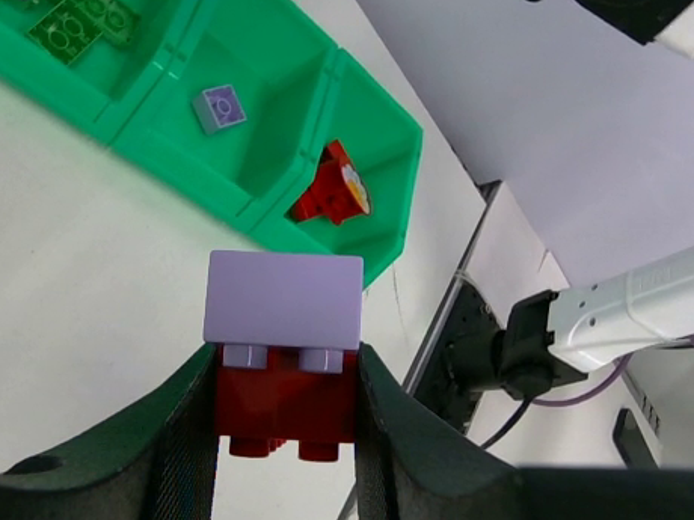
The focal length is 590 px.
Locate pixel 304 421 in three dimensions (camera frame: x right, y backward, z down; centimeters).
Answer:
(-0.9, -12.0, 3.3)

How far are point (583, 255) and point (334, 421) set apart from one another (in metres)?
0.80

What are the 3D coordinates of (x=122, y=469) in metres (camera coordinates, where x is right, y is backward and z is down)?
(-0.027, -0.069, 0.025)

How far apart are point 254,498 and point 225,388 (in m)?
0.36

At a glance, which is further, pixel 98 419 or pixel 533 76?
pixel 533 76

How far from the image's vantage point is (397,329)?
60.7cm

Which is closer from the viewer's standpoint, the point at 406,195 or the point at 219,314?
the point at 219,314

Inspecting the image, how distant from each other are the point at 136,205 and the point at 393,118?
9.99 inches

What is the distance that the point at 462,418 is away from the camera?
0.64 metres

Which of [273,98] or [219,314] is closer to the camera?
[219,314]

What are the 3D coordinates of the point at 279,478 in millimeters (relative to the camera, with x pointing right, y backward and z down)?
(-54, -462, 175)

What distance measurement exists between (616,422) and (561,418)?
183 millimetres

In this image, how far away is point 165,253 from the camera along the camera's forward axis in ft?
1.43

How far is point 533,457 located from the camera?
74.5cm

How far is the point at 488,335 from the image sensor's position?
608 mm

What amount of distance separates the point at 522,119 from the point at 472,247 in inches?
6.65

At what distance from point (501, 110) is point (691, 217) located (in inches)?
10.54

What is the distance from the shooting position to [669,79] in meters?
0.65

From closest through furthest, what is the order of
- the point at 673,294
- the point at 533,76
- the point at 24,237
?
the point at 24,237 → the point at 673,294 → the point at 533,76

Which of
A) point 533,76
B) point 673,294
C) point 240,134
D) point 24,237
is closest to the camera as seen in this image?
point 24,237

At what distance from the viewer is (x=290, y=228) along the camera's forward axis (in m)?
0.47

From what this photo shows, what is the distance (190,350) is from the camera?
43.3 centimetres

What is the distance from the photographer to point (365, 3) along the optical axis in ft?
2.34
